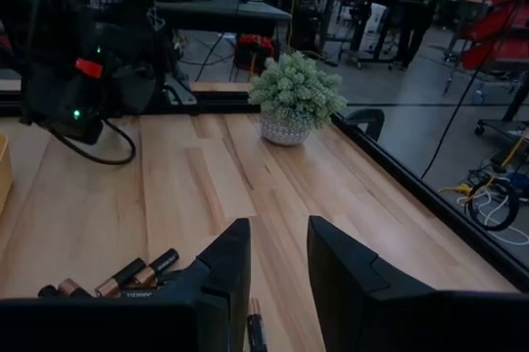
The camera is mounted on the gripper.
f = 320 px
**From the camera's view, does the gripper sit left or right of the Duracell battery seen at (144, 278)?**
right

**Determine whether the gripper lies to the right or left of the black-and-copper battery seen at (66, 286) in image coordinates.**
right

**If the camera-carrying gripper advances 0.08m, do the fingertips travel past the point even with the Duracell battery seen at (144, 278)? (yes/no)**
no

**To decrease the distance from the black-and-copper battery seen at (66, 286), which vertical direction in the image should the gripper take?**
down

